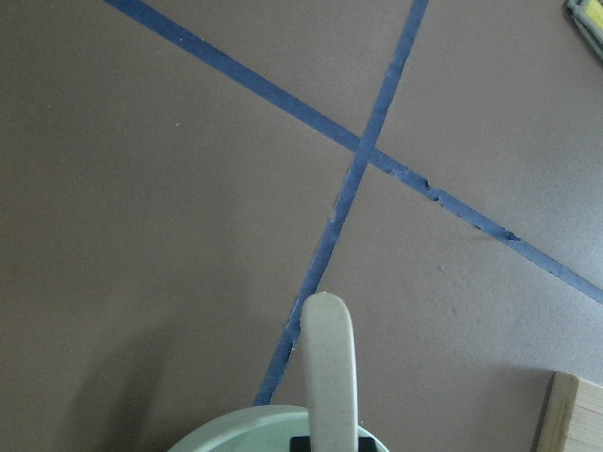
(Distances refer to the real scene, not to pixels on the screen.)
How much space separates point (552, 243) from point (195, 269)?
260mm

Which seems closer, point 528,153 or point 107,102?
point 107,102

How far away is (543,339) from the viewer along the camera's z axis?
316mm

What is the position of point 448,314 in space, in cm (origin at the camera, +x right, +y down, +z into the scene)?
(9.3, 5.5, 28.0)

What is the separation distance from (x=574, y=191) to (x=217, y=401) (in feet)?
0.975

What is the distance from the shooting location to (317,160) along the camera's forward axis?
242mm

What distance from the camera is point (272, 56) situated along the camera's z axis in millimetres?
232

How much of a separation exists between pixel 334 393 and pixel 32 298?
137 mm

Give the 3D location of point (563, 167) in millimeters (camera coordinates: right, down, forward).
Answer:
(196, -46, 328)

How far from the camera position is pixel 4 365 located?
181 mm

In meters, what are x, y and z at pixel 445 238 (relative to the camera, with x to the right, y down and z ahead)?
(0.091, 0.006, 0.279)

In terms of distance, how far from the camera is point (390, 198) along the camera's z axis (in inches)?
10.31

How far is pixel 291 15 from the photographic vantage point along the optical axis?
0.237 m

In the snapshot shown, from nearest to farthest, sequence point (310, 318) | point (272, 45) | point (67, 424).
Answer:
1. point (310, 318)
2. point (67, 424)
3. point (272, 45)

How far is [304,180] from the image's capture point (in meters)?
0.239

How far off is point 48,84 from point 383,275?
19.5cm

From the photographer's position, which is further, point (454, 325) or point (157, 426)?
point (454, 325)

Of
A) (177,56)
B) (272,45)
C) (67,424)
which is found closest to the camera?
(67,424)

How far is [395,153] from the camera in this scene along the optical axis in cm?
26.4

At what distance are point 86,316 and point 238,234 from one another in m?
0.078

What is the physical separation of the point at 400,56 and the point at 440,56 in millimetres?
31

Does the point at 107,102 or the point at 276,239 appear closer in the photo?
the point at 107,102

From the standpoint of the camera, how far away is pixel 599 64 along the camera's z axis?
34.7cm
